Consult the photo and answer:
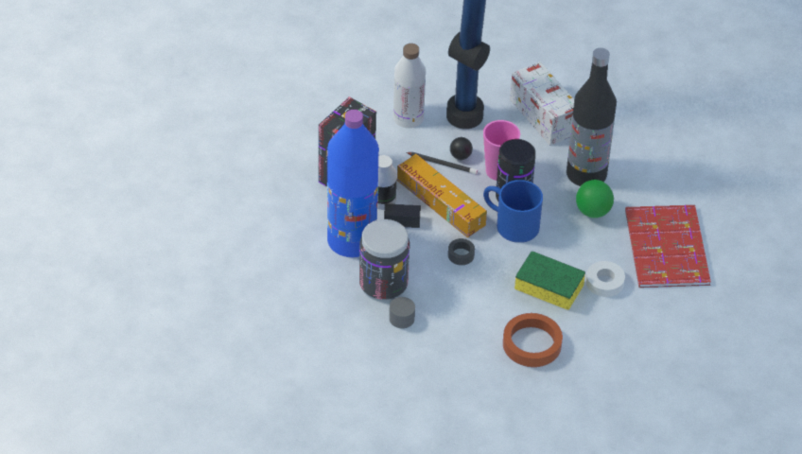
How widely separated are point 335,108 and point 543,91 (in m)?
0.392

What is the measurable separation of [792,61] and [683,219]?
495mm

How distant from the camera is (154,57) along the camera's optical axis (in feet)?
15.035

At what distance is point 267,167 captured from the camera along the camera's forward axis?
14.415ft

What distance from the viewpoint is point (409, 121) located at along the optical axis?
14.631 ft

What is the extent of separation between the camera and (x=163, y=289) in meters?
4.189

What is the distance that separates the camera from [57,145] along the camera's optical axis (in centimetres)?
441.8

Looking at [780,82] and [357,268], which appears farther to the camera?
[780,82]

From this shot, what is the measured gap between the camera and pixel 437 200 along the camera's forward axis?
4.303m

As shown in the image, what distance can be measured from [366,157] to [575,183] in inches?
19.15

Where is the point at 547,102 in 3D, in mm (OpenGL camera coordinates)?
(270, 229, -4426)

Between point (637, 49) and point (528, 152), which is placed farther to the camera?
point (637, 49)

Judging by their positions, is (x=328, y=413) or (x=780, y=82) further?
(x=780, y=82)

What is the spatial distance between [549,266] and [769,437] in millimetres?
493

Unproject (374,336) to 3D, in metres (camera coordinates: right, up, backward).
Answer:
(-0.046, -0.188, -4.131)

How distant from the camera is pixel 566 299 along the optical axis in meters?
4.161

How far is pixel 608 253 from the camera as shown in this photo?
14.026 ft

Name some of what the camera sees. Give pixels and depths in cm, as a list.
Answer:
- block (403, 214): 428.5 cm
- sponge (549, 280): 417.8 cm
